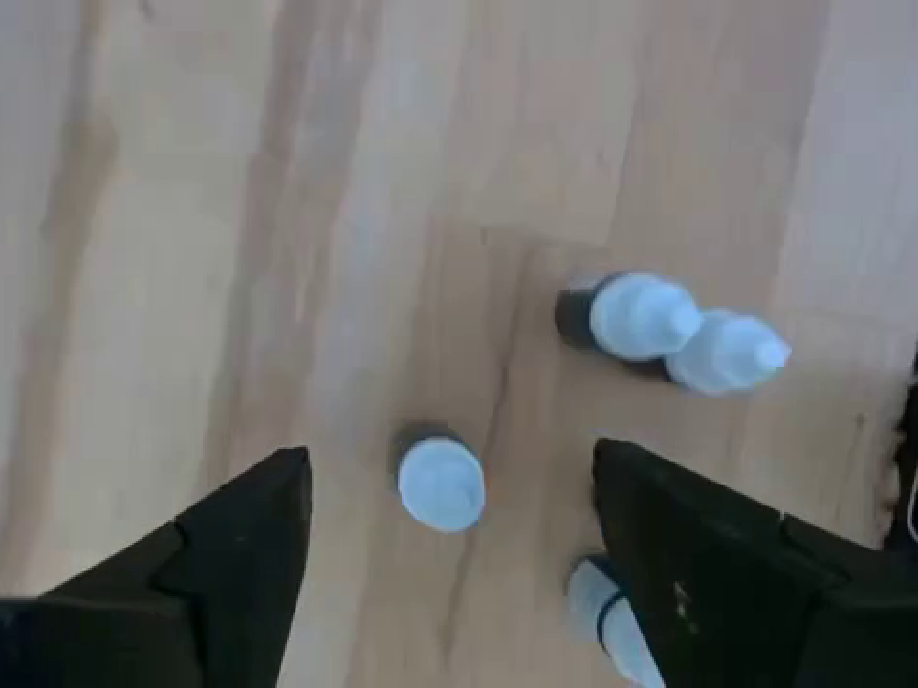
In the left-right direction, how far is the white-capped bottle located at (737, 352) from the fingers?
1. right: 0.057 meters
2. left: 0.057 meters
1.
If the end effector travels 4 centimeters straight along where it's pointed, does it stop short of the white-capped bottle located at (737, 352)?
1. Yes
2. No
2.
